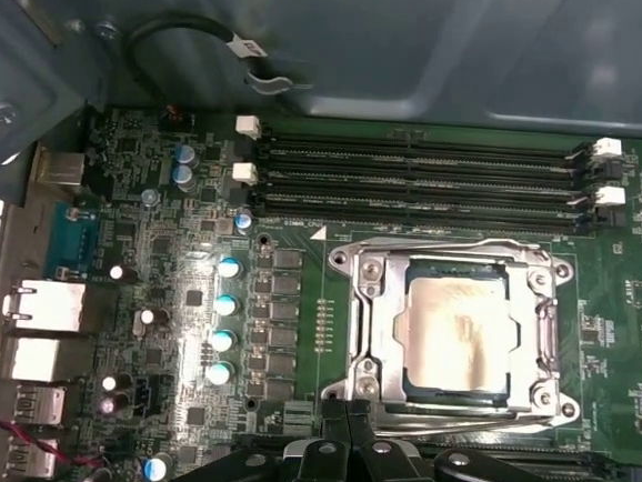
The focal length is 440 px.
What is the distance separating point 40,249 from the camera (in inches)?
6.45

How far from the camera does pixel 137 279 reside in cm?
18.0

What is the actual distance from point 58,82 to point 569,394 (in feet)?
0.71

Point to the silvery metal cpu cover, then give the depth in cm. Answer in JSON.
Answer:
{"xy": [380, 333], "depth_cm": 17.3}

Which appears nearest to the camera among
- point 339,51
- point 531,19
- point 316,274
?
point 531,19

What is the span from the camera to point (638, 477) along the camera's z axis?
0.504 ft

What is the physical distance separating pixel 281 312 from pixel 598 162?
5.64 inches

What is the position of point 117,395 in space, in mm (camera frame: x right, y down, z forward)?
(-77, 58, 163)

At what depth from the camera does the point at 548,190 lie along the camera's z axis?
7.48 inches

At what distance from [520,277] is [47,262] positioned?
0.613ft

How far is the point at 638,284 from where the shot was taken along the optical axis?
186 millimetres

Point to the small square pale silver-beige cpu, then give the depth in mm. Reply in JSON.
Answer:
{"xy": [458, 335], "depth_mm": 171}

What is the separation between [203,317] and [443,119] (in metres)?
0.13

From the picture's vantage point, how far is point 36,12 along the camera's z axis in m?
0.12

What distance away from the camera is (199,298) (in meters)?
0.18

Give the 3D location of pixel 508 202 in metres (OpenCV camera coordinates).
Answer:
(0.080, -0.016, 0.189)

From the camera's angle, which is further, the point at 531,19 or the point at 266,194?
the point at 266,194

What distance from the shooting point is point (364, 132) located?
0.637 ft

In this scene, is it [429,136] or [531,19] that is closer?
[531,19]
